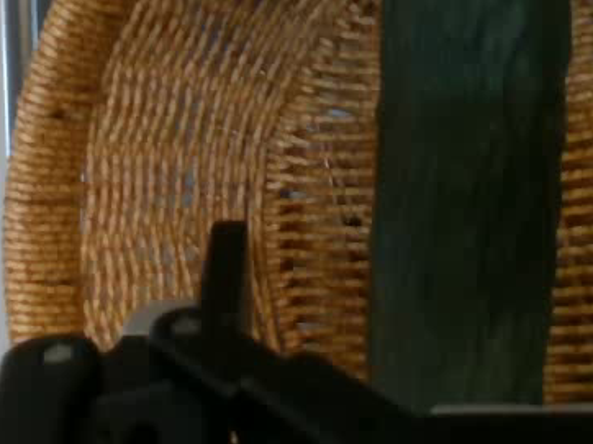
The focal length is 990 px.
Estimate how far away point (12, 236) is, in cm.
26.0
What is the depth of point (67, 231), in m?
0.268
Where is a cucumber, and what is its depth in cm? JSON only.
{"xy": [470, 43], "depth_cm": 19.1}
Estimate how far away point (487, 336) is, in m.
0.193
